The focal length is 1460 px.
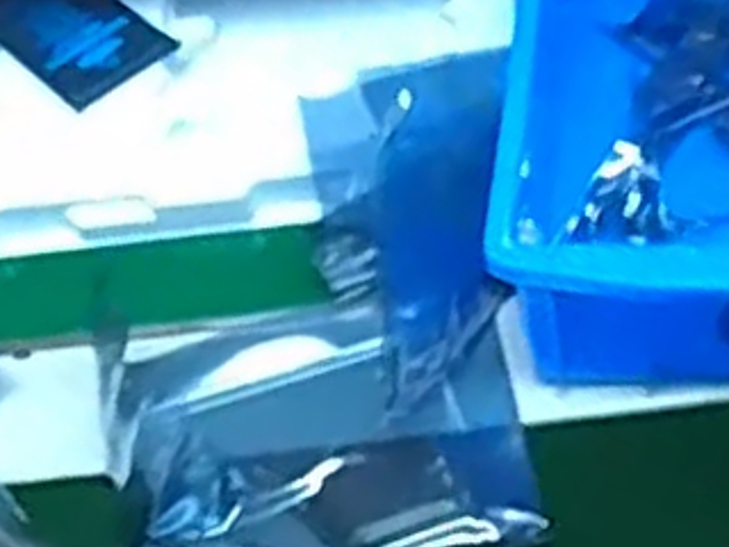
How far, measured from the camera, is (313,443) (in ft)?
1.284

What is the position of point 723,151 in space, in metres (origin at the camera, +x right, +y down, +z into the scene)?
(0.105, -0.036, 0.418)

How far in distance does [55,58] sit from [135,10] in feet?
0.097

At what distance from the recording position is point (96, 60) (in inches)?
18.59

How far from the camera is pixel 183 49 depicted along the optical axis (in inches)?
18.97

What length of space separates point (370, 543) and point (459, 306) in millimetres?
72

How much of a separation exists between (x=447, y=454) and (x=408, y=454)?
0.033 feet

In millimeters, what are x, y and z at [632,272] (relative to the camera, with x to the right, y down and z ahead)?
(63, 0, 339)

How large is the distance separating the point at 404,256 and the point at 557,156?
57 millimetres

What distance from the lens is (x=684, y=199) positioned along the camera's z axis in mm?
411

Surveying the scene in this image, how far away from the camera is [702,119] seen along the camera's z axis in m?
0.427

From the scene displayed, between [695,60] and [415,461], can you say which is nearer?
[415,461]

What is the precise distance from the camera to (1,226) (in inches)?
17.69

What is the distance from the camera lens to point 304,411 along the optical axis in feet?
1.304

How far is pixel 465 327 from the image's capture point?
15.88 inches

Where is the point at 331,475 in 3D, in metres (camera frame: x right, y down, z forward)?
(-0.008, 0.052, 0.381)

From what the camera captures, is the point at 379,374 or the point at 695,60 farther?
the point at 695,60

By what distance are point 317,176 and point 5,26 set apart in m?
0.134

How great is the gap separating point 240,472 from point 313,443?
0.066 ft

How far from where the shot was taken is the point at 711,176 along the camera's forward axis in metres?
0.415
